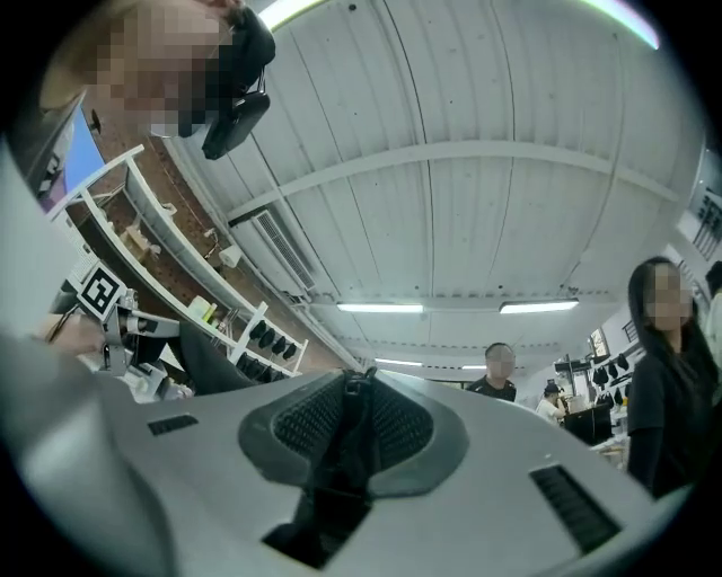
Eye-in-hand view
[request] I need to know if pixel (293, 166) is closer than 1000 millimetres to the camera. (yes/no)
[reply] No.
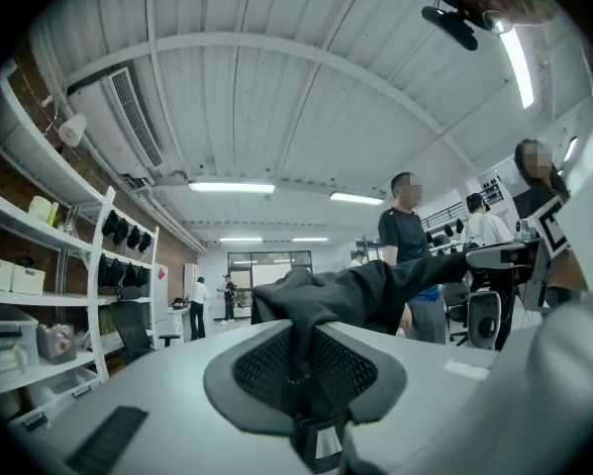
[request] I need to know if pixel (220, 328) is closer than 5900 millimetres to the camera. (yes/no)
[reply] Yes.
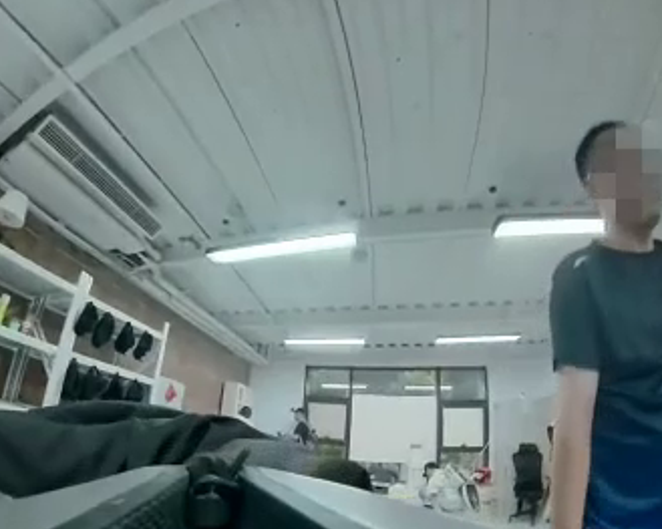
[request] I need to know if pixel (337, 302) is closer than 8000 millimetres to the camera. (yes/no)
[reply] Yes.
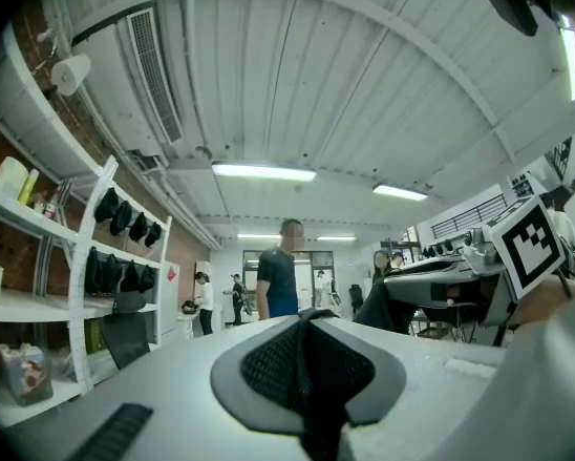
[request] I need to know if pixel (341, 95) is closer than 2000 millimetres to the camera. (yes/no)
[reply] Yes.
